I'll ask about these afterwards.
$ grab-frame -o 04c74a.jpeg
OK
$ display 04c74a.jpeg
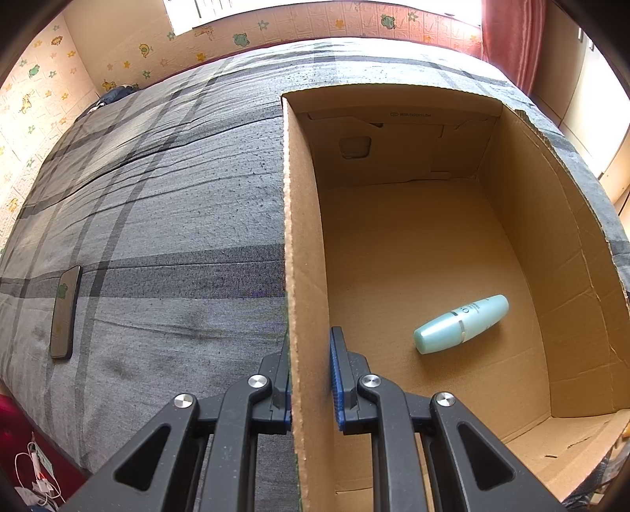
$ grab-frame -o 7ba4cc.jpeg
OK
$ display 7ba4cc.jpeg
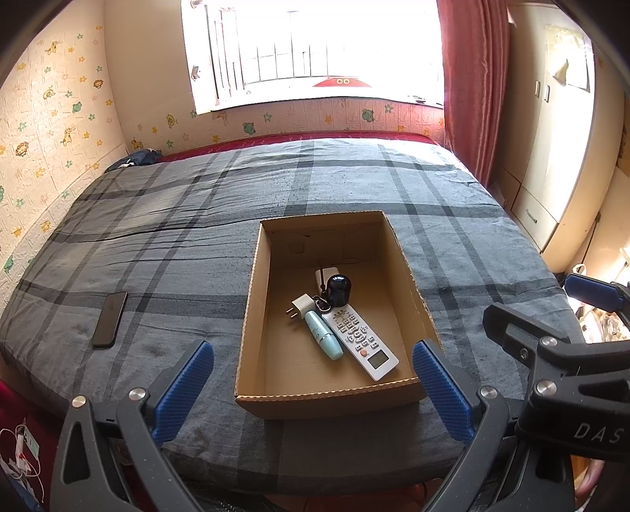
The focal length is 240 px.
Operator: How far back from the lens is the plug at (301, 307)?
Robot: Roughly 38.3 cm from the viewpoint.
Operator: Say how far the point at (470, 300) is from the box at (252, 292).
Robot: Roughly 38.6 cm in a straight line.
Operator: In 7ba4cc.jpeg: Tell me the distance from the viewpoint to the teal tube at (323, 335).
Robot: Around 34.5 cm.
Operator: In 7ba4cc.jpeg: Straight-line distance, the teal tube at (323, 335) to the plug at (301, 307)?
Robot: Estimated: 6.1 cm.
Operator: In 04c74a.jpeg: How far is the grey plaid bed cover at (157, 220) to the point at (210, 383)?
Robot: Looks like 22.0 cm.
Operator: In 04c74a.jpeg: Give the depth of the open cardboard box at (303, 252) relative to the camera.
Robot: Maybe 10.0 cm.
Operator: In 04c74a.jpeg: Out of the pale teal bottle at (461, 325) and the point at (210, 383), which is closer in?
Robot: Closer: the pale teal bottle at (461, 325)
